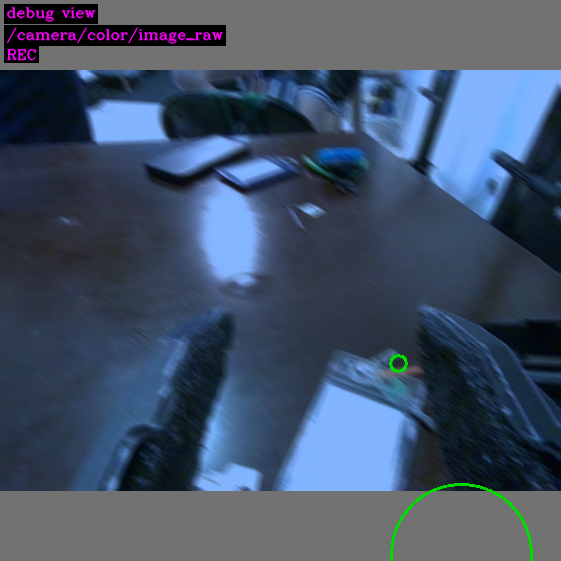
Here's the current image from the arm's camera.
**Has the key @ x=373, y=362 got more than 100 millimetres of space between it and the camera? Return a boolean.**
True

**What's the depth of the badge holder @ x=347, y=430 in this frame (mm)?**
224 millimetres.

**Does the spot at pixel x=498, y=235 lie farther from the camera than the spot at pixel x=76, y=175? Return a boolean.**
False

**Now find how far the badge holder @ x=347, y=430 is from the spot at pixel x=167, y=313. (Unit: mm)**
172 millimetres.

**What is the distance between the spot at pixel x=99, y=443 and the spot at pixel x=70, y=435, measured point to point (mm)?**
194 millimetres.

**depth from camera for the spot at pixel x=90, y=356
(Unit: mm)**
264 millimetres.

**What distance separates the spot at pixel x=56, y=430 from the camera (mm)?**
218 millimetres.

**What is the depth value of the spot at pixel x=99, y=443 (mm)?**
63 millimetres.

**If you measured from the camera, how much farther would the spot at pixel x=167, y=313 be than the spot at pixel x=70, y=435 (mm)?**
86 millimetres.

